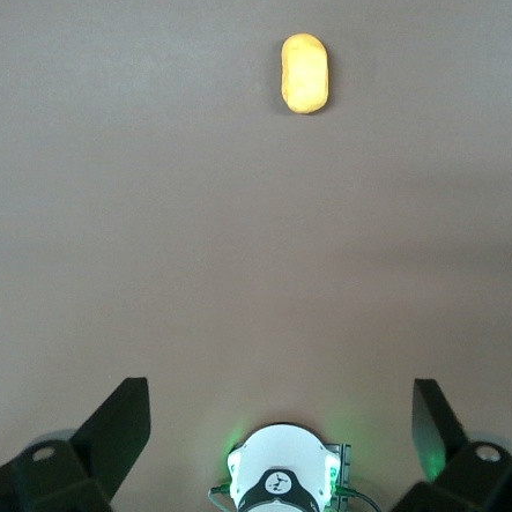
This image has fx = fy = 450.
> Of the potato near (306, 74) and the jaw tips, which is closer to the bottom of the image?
the jaw tips
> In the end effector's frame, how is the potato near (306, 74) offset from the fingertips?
0.6cm to the right / 22.4cm up / 38.6cm forward
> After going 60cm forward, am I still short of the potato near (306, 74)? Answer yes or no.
no
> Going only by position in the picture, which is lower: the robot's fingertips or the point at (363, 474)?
the point at (363, 474)
